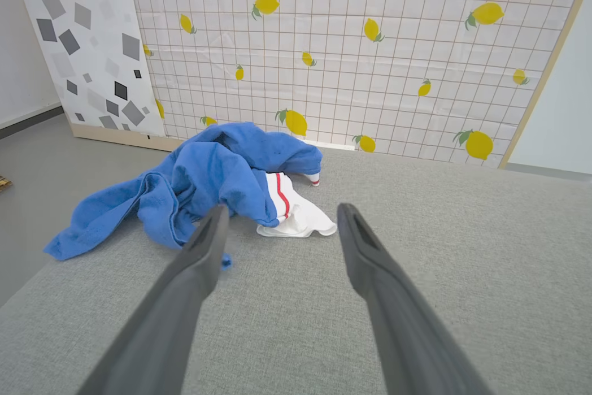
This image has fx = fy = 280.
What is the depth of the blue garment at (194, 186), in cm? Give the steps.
Physical size ≈ 29.2 cm
Endpoints: (73, 214), (321, 158)
Apparent size = sqrt((321 - 73)^2 + (214 - 158)^2) = 254 px
Distance from the camera = focal length * physical size / apparent size = 280 * 29.2 / 254 = 32.2 cm
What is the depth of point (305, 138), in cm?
101.2
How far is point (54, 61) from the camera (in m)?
1.147
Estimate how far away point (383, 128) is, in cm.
91.1
